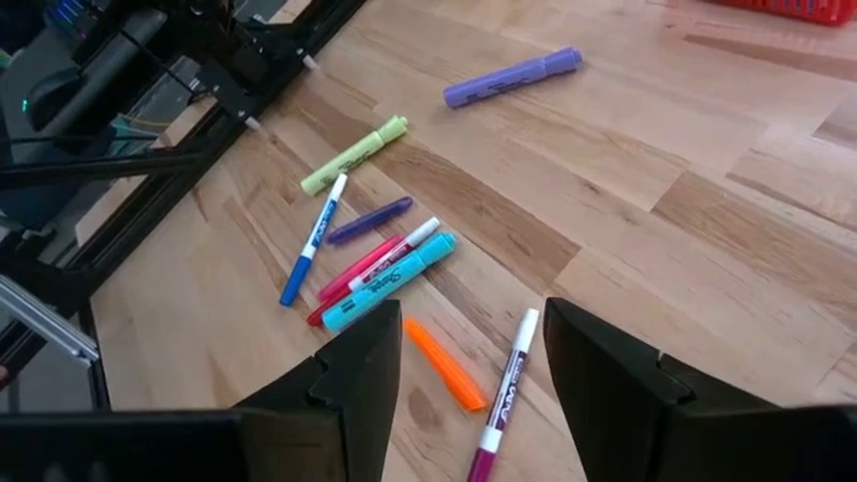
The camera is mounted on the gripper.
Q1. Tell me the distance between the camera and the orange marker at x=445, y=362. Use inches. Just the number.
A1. 11.6

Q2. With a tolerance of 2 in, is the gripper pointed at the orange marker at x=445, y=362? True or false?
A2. false

